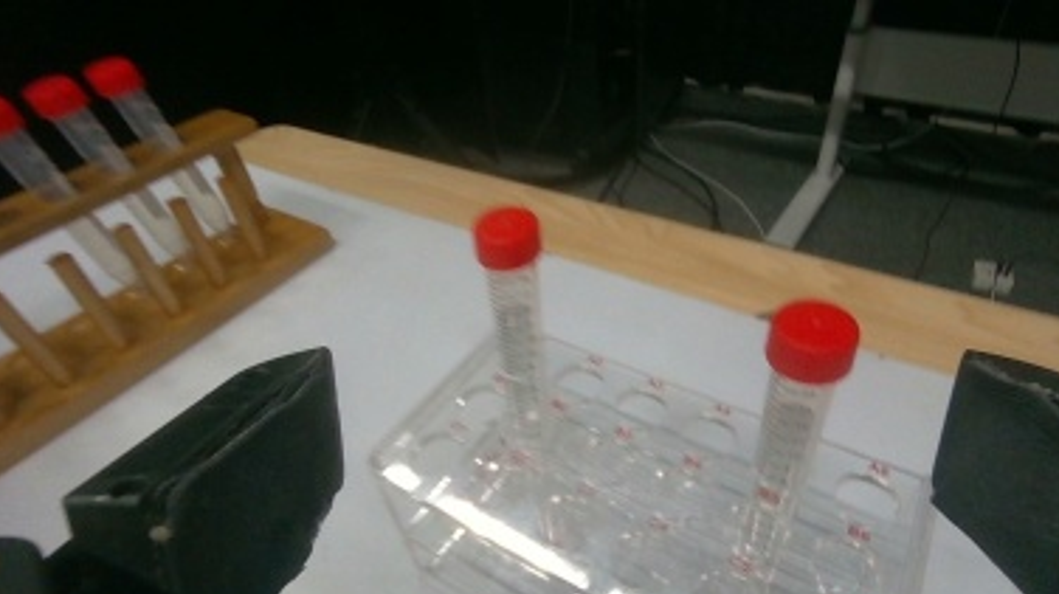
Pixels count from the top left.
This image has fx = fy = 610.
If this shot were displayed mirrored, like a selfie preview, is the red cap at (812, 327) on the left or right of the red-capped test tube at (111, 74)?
Left.

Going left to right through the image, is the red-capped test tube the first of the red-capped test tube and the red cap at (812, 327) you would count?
Yes.

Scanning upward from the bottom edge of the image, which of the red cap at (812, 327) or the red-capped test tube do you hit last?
The red-capped test tube.

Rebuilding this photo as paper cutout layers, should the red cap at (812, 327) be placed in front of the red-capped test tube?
Yes.

